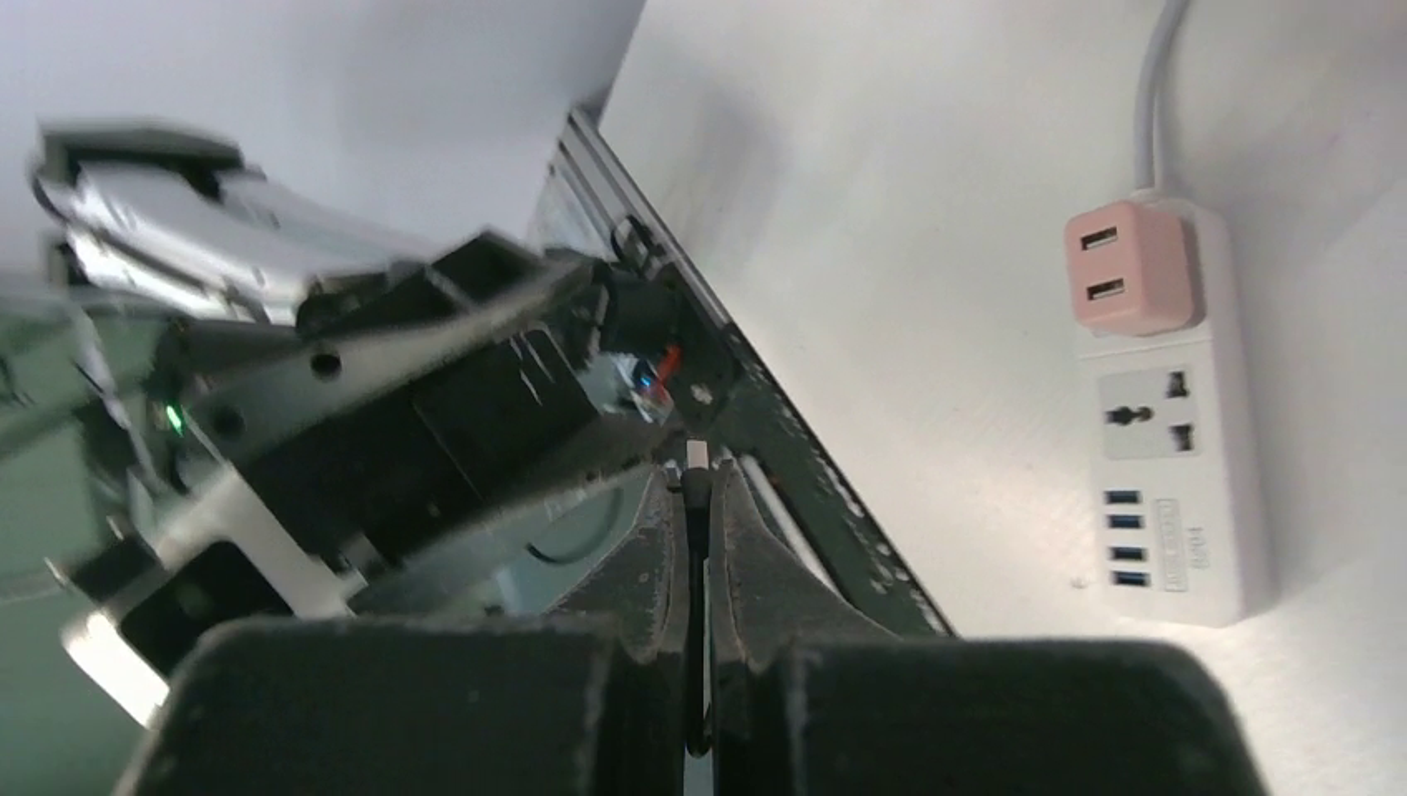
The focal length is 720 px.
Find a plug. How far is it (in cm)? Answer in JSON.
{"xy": [1125, 247], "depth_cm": 23.5}
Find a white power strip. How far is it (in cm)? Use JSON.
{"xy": [1180, 538], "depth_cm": 26.0}
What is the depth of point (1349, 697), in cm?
24.4
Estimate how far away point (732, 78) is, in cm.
53.5
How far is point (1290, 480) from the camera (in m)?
0.26
